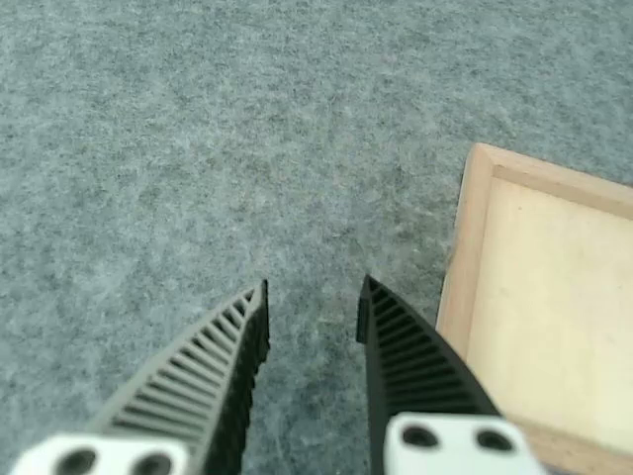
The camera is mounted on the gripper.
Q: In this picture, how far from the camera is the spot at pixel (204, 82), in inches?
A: 8.3 inches
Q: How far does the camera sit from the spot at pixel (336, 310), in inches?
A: 6.6 inches
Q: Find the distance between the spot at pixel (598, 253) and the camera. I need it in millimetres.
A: 188 millimetres
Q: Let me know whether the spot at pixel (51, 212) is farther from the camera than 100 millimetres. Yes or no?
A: yes
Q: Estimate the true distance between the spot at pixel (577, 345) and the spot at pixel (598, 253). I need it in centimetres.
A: 4.4 centimetres
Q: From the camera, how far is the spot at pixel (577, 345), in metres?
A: 0.169 metres
